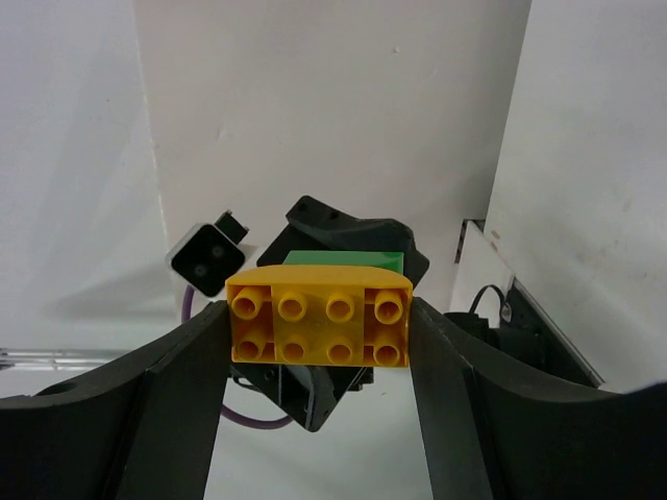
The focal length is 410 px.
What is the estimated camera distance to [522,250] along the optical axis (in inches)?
21.58

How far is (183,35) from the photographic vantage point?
591 millimetres

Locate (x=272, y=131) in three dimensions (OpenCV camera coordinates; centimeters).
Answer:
(-10.2, -19.6, 66.4)

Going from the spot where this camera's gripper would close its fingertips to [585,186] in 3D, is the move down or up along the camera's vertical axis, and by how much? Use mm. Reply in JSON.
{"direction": "up", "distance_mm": 87}

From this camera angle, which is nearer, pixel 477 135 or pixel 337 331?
pixel 337 331

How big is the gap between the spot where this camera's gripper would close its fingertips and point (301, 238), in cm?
12.2

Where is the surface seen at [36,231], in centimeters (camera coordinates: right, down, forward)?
(-52.7, -3.7, 71.9)

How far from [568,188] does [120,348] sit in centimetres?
84.3

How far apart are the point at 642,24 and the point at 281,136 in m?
0.475

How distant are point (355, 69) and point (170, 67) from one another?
27.8 cm

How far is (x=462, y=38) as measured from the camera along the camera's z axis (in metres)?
0.620

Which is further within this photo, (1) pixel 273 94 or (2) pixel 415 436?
(2) pixel 415 436

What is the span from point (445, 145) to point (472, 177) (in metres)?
0.080

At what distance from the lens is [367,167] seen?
705 millimetres

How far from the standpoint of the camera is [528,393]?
0.211ft

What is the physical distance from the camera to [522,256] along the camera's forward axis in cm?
54.8

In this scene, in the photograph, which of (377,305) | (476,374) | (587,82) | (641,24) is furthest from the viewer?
(587,82)

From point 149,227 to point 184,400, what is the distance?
0.707 metres

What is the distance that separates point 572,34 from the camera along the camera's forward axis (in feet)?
1.460

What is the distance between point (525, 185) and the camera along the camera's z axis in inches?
21.34

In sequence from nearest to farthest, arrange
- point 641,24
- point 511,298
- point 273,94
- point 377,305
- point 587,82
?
point 377,305 → point 641,24 → point 587,82 → point 511,298 → point 273,94

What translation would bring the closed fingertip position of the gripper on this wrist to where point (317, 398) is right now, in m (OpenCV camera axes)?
(-0.004, 0.056, 0.062)

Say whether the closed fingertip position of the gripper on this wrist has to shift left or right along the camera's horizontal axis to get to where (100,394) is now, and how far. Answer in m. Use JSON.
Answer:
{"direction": "left", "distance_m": 0.034}

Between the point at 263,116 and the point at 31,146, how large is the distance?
379mm

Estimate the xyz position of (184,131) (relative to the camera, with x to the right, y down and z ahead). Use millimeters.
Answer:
(-238, -192, 648)

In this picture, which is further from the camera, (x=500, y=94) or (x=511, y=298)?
(x=500, y=94)

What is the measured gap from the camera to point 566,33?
456 millimetres
